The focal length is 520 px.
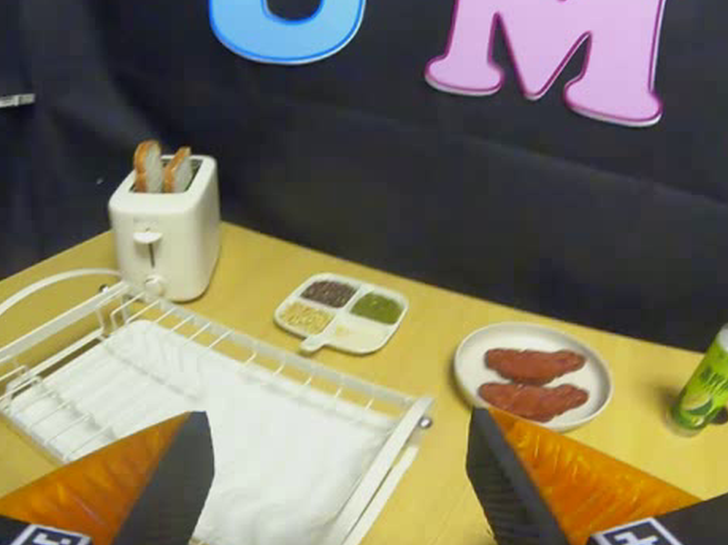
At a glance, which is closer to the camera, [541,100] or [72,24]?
[541,100]

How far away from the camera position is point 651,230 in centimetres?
71.6

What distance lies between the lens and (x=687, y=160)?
2.119ft

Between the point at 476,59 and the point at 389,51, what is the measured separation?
13.4 centimetres

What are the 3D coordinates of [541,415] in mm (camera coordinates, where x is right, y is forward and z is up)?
(188, 514, -179)

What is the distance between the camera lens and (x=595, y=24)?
0.593m

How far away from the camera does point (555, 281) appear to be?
0.808 metres

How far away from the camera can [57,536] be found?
0.071m

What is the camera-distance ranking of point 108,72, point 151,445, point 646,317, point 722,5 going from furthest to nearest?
point 108,72 > point 646,317 > point 722,5 > point 151,445

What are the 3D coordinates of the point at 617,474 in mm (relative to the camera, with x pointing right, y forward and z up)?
(60, 105, -57)

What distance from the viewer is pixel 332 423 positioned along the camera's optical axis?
1.624 feet

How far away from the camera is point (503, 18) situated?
633 mm

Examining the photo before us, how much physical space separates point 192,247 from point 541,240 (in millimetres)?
519

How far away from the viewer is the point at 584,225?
29.46 inches

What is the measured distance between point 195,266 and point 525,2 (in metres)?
0.621

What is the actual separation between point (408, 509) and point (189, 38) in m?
0.888

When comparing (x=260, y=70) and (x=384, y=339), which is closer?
(x=384, y=339)

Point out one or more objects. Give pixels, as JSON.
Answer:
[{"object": "empty white dish rack", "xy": [211, 407]}]
